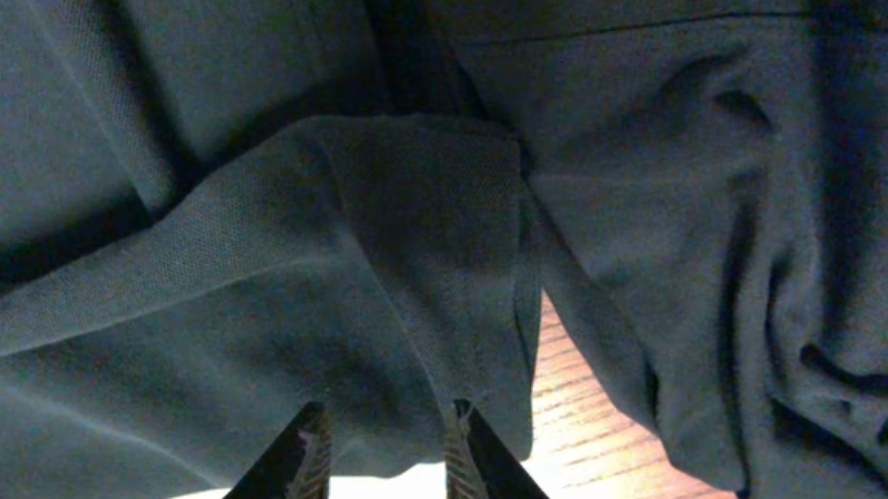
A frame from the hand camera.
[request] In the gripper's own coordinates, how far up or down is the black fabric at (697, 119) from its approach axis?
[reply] 5.3 cm up.
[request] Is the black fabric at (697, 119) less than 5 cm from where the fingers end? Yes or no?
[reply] No.
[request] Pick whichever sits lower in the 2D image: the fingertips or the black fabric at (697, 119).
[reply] The fingertips.
